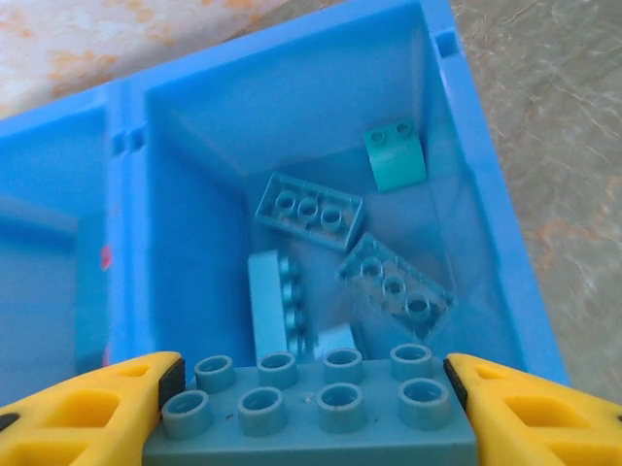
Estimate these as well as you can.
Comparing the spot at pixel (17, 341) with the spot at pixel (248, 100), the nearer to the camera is the spot at pixel (248, 100).
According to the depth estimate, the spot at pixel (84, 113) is seven inches from the camera.
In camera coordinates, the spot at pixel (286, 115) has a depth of eight inches.
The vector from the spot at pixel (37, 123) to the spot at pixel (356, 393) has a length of eight inches.
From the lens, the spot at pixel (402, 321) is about eight inches away.
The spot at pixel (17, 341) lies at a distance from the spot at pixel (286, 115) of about nine inches.
